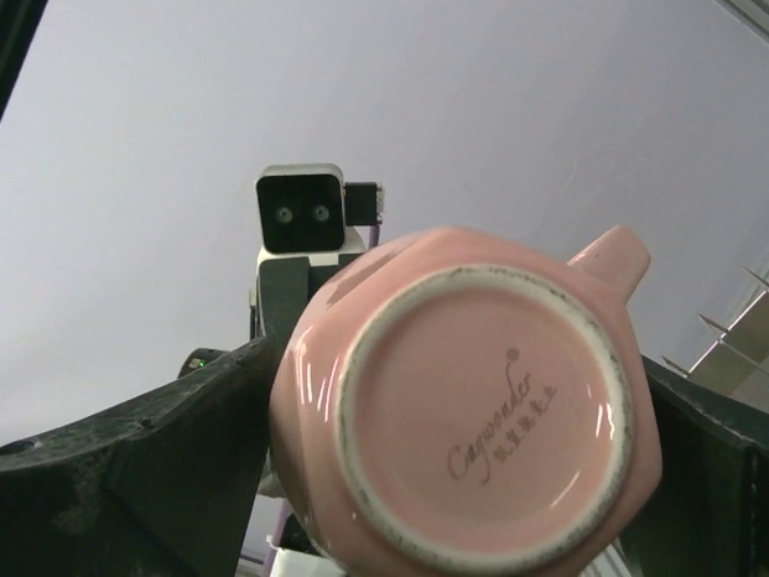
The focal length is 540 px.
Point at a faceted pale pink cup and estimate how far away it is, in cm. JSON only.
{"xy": [467, 459], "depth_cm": 8.5}
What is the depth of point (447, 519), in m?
0.084
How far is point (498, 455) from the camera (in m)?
0.086
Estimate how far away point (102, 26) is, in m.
0.614
